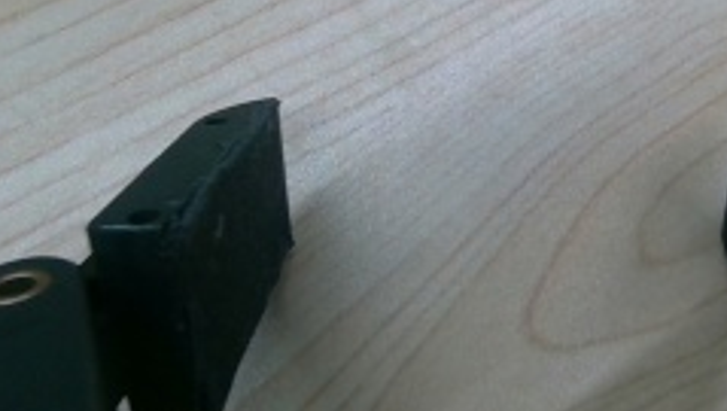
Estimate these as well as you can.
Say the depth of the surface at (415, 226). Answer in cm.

The surface at (415, 226) sits about 10.7 cm away.

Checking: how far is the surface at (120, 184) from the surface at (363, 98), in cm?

The distance is about 4.3 cm.

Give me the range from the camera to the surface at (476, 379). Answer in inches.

Approximately 3.9 in.

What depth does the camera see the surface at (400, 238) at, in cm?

Approximately 10.7 cm.

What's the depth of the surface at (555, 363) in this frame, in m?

Somewhere near 0.098 m.

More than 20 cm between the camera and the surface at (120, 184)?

no

